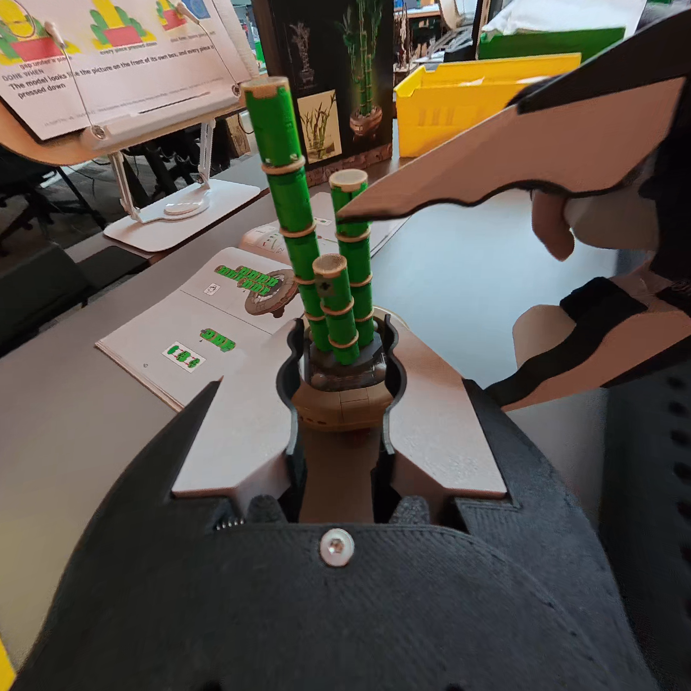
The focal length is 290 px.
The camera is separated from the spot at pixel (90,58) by 298 mm.
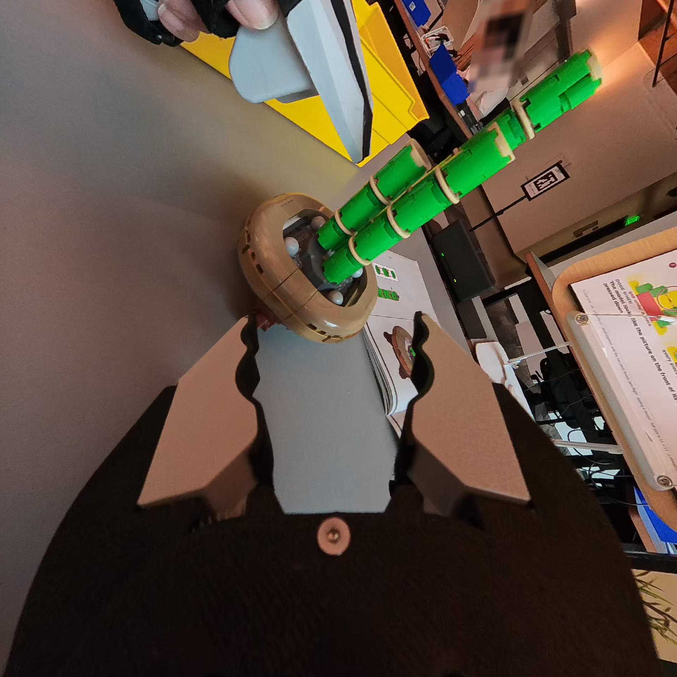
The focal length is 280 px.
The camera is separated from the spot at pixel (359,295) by 190 mm.
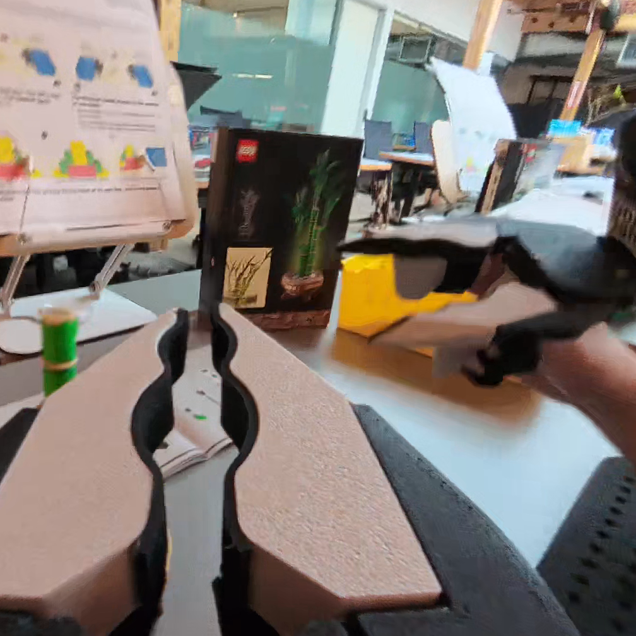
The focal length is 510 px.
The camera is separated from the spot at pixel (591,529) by 435 mm.
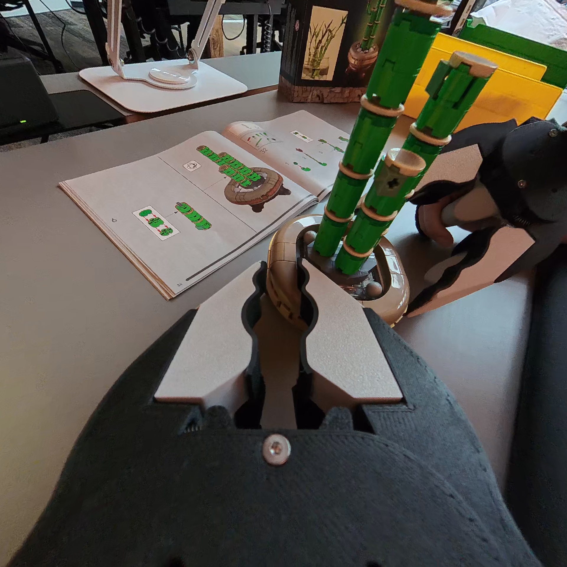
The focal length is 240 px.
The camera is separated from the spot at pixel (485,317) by 221 mm.
